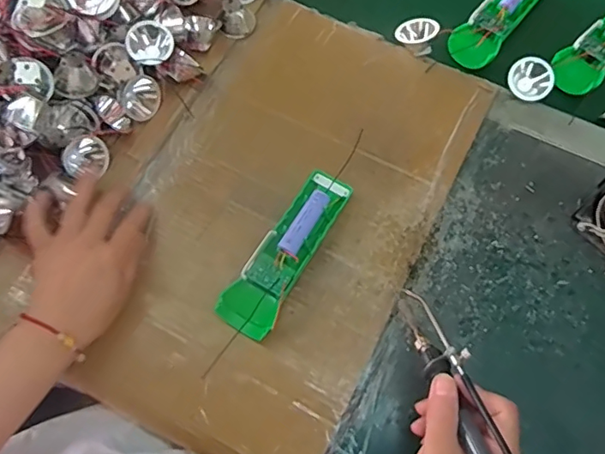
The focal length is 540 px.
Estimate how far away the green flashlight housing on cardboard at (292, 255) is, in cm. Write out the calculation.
Edge pixels: (326, 173), (234, 329)
True size: about 16.0 cm
Apparent size = sqrt((326 - 234)^2 + (329 - 173)^2) = 181 px
Distance from the camera = focal length * true size / apparent size = 540 * 16.0 / 181 = 47.7 cm
